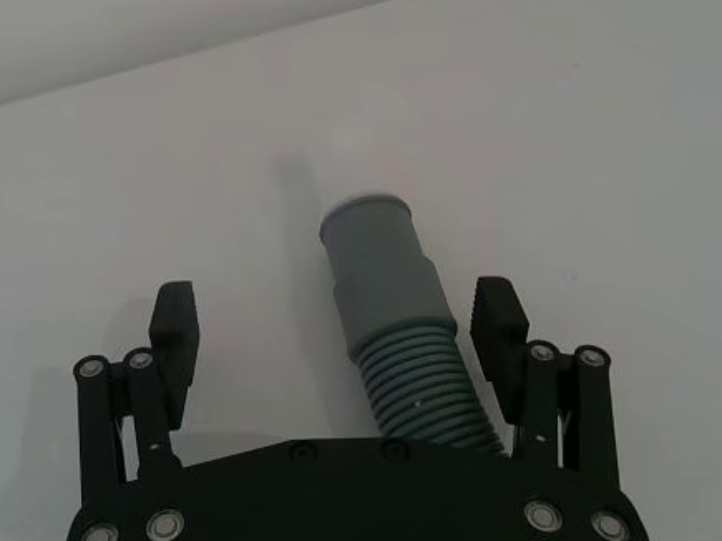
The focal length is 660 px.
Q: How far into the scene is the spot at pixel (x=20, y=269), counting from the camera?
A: About 8.2 inches.
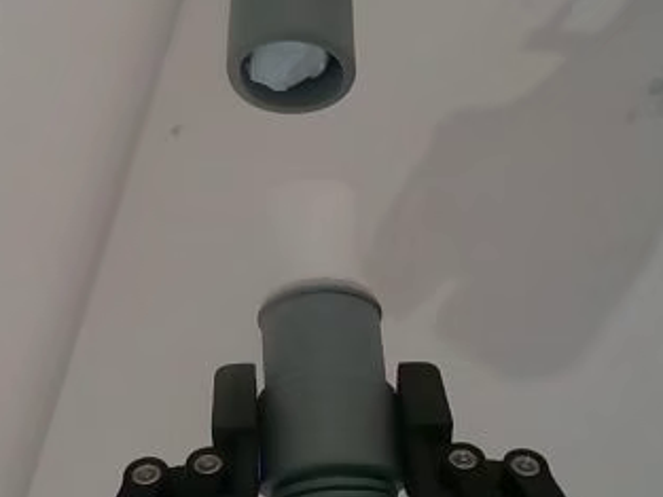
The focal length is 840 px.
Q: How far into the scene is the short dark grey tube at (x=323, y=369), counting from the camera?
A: About 6.3 inches.
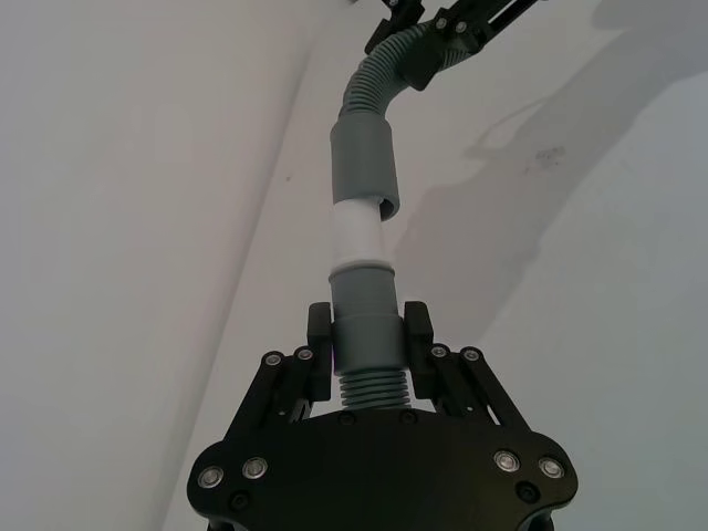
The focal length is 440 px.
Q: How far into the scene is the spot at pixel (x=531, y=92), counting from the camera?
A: About 15.2 inches.
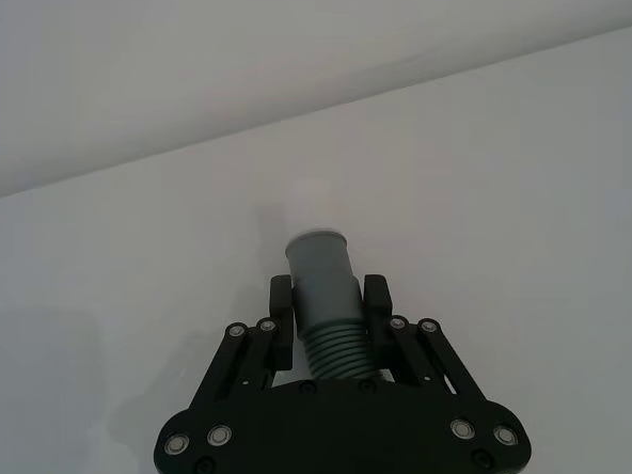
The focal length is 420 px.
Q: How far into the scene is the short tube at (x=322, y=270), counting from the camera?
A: About 6.5 inches.
